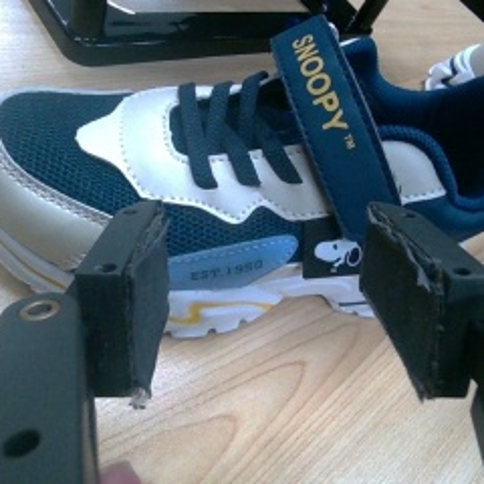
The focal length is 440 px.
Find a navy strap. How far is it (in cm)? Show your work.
Pixel: (325, 95)
Edge pixels: (305, 141), (369, 116)
Size in pixels = sqrt((369 - 305)**2 + (141 - 116)**2) = 69 px
True size ~ 2.2 cm
Distance = focal length * true size / size in pixels = 440 * 2.2 / 69 = 14.0 cm
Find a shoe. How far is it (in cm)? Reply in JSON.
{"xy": [265, 164], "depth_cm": 15.2}
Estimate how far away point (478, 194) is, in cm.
15.8
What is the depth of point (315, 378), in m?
0.18
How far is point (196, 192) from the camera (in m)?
0.14
